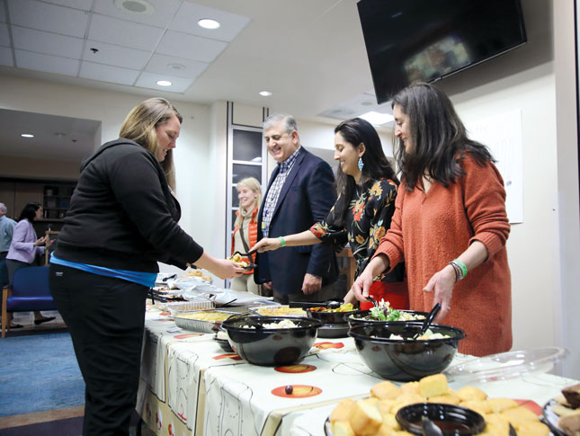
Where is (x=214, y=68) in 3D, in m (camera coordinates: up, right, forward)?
(1.67, -0.84, 4.90)

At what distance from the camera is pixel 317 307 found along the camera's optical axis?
4.49 feet

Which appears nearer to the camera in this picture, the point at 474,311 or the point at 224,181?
the point at 474,311

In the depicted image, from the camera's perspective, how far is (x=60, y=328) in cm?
534

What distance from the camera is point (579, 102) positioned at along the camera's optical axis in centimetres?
193

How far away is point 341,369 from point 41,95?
5708 mm

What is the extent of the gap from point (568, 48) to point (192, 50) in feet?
11.2

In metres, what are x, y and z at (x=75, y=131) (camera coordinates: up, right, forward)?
(1.29, -3.20, 6.53)

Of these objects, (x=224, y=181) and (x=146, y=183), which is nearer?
(x=146, y=183)

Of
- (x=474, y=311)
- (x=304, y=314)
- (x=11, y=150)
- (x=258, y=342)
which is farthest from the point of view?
(x=11, y=150)

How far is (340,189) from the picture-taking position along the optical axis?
6.51 ft

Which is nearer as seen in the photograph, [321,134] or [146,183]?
[146,183]

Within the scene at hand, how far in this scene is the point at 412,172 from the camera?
54.6 inches

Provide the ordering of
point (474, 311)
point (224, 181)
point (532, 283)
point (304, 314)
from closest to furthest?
point (474, 311) < point (304, 314) < point (532, 283) < point (224, 181)

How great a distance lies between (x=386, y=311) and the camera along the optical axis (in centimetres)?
106

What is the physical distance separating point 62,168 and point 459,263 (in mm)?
10437

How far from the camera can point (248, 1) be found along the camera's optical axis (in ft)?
11.5

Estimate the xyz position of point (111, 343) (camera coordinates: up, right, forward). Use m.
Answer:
(-0.35, -0.49, 1.21)

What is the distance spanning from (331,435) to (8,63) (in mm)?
5553

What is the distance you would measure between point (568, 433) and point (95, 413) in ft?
3.69

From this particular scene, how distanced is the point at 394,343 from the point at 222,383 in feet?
1.09

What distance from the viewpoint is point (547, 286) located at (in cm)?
219

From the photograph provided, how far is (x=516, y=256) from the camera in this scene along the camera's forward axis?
2.33 metres
